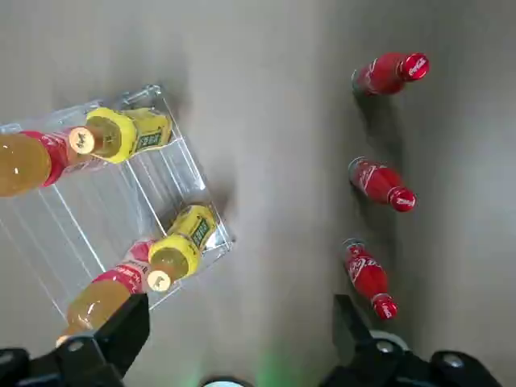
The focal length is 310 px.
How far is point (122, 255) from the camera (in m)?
0.61
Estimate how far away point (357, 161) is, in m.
0.53
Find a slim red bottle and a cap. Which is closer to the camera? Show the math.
Slim red bottle: pixel (368, 277), depth ≈ 46.5 cm
Cap: pixel (414, 68), depth ≈ 32.8 cm
Compare the depths: 32.8 < 46.5
Closer to the camera: cap
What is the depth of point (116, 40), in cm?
50.6
